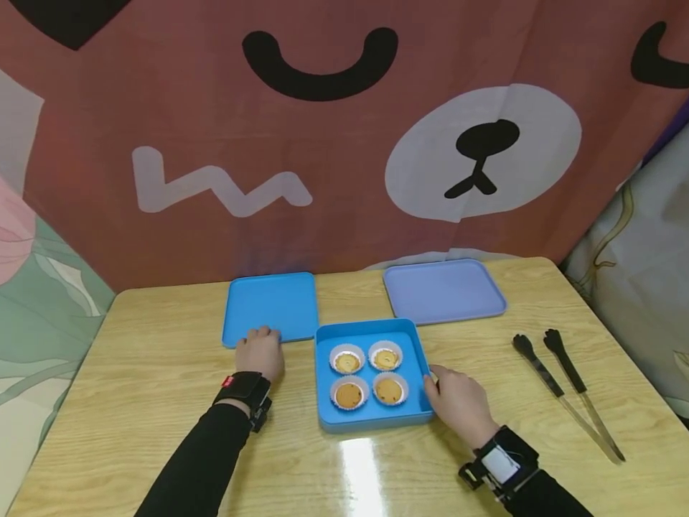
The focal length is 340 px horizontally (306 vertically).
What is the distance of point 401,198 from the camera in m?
0.616

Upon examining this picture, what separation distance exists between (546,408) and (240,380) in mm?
492

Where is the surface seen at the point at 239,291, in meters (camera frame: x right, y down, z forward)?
(-0.226, 0.079, 0.737)

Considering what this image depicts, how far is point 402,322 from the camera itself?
636 millimetres

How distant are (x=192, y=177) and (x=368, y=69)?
12.75 inches

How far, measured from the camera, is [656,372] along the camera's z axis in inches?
22.48

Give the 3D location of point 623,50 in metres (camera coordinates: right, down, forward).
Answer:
(0.372, -0.307, 0.443)

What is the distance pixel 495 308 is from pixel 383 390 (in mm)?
311

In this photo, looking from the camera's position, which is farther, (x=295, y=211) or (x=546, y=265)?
(x=546, y=265)

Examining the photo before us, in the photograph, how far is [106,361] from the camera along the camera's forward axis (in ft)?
2.103

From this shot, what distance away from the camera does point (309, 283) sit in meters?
0.752

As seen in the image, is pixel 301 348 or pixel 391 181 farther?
pixel 301 348

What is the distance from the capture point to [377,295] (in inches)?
28.98

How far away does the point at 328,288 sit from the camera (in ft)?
2.542

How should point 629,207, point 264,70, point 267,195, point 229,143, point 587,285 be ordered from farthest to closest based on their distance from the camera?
point 587,285, point 629,207, point 267,195, point 229,143, point 264,70

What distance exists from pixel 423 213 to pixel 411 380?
34.0cm

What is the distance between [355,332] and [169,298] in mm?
435

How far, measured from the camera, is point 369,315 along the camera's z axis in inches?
27.10

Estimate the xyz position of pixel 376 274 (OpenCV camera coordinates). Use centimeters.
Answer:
(7.5, 4.0, 77.6)

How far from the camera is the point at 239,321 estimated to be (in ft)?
2.237

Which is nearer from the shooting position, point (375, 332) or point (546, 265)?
point (375, 332)

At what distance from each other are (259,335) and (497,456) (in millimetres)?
401

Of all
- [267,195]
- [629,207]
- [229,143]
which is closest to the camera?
[229,143]
